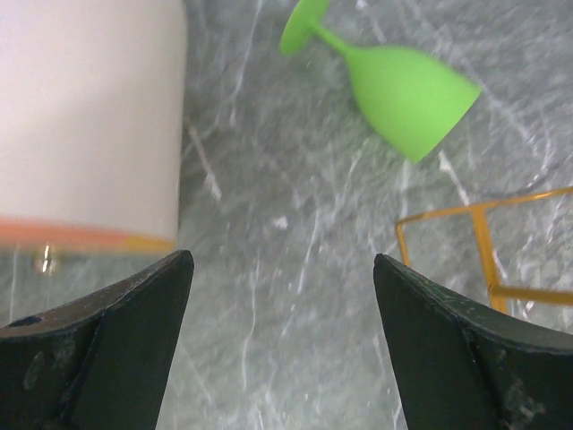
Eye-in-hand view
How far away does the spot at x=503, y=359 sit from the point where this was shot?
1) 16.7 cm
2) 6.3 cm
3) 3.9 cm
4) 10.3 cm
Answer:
2
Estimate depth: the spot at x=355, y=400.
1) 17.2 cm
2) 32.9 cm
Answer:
2
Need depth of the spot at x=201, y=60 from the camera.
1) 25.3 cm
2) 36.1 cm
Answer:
2
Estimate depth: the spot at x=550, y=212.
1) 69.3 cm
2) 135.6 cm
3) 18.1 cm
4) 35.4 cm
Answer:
4
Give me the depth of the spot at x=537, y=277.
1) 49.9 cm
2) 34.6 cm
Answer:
2
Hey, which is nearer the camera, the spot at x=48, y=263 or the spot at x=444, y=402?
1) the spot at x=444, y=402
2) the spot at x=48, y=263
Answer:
1
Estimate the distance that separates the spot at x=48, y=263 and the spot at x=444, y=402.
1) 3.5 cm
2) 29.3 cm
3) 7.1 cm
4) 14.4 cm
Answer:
2
